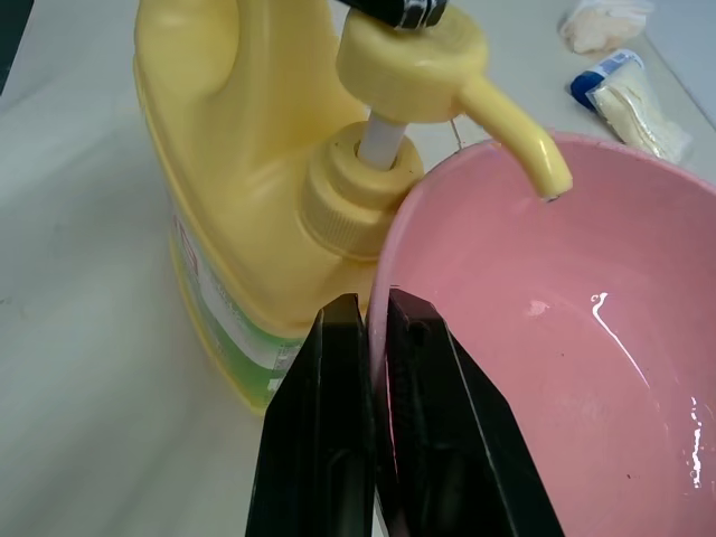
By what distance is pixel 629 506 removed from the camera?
4.88 inches

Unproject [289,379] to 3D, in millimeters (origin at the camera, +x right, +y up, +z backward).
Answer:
(-10, -18, -70)

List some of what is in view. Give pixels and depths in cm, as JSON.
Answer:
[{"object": "pump nozzle", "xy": [515, 133], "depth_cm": 7.9}]

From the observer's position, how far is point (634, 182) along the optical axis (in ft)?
0.400

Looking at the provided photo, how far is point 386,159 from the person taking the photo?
10.1 centimetres

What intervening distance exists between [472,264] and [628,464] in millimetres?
75

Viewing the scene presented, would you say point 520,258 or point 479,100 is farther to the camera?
point 520,258

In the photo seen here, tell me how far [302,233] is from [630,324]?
11.1 centimetres

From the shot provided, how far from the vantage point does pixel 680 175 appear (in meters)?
0.117

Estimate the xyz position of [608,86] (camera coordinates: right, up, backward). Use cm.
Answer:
(23.7, 16.8, -39.9)

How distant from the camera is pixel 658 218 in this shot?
0.420 feet

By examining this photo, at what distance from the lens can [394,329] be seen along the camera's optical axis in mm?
80

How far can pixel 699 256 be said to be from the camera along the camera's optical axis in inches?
5.10

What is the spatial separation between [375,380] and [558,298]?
0.088 metres

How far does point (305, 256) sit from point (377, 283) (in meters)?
0.038

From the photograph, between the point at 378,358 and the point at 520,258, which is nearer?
the point at 378,358

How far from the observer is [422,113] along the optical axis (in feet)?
0.281
